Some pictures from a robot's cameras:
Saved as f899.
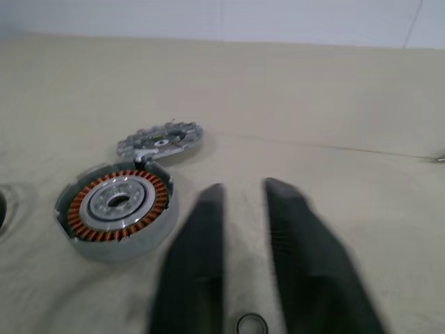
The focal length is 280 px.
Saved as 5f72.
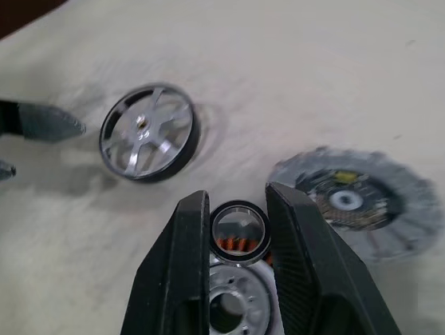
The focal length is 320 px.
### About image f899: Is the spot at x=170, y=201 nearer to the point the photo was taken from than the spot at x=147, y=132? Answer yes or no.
Yes.

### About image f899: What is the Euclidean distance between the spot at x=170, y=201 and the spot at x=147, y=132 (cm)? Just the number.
12.3

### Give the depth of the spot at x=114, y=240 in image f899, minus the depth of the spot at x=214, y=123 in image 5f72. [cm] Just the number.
-8.8

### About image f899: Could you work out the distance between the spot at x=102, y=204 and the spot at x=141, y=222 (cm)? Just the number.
3.5

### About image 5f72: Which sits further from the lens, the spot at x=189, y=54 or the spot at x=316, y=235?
spot at x=189, y=54

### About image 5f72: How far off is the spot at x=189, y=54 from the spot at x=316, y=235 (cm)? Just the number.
31.7

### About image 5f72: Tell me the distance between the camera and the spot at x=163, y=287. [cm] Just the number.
6.2

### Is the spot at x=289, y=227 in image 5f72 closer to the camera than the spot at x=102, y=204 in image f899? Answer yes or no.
Yes.

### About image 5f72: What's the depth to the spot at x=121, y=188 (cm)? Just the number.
24.3

